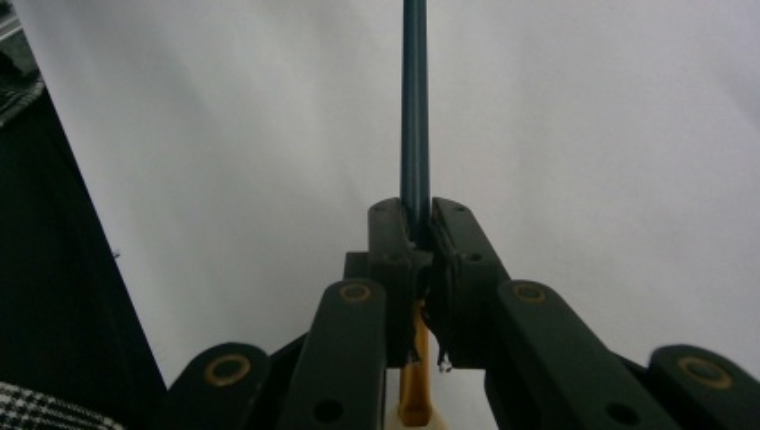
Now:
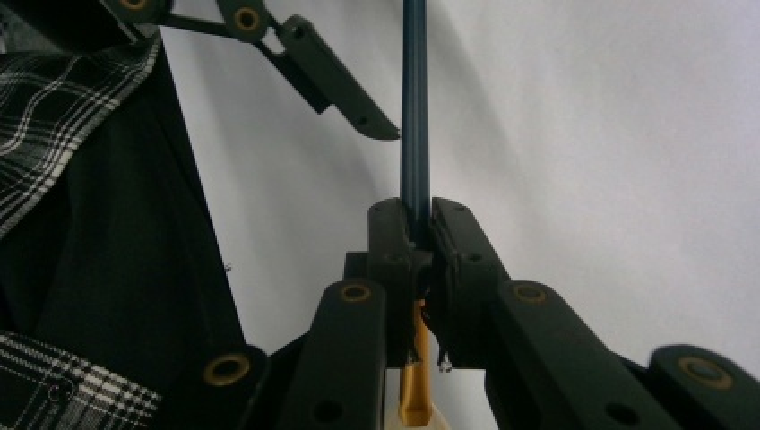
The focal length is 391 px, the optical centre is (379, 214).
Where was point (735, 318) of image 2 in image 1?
[568, 215]
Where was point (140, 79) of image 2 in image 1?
[28, 101]
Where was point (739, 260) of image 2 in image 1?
[564, 167]
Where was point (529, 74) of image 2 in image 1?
[372, 37]
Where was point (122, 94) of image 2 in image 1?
[7, 115]
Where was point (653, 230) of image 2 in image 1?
[492, 153]
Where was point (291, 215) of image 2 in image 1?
[173, 195]
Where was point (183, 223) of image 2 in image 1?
[80, 229]
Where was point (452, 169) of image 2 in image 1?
[316, 128]
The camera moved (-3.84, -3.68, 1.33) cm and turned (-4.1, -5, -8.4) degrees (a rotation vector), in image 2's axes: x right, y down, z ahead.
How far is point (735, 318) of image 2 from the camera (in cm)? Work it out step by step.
Match in image 1: (568, 215)
Lens distortion: small
Without the rotation = (568, 215) rotated by (4.1, 5, 8.4) degrees = (612, 218)
Parallax in x = 612 − 735 = -123 px
Pixels from centre = 612 − 379 = 233 px
Depth = (focal length × move right − pixels from centre × move ahead) / parallax = (391 × (-3.84) − 233 × 1.33) / (-123) = (-1501.44 − 309.89) / (-123) = -1811.33 / (-123) = 14.7 cm
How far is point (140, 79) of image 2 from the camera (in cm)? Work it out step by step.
Match in image 1: (28, 101)
Lens distortion: small
Without the rotation = (28, 101) rotated by (4.1, 5, 8.4) degrees = (98, 33)
Parallax in y = 33 − 79 = -46 px
Pixels from centre = 33 − 214 = -181 px
Depth = (focal length × move down − pixels from centre × move ahead) / parallax = (391 × (-3.68) − (-181) × 1.33) / (-46) = (-1438.88 − (-240.73)) / (-46) = -1198.15 / (-46) = 26.0 cm
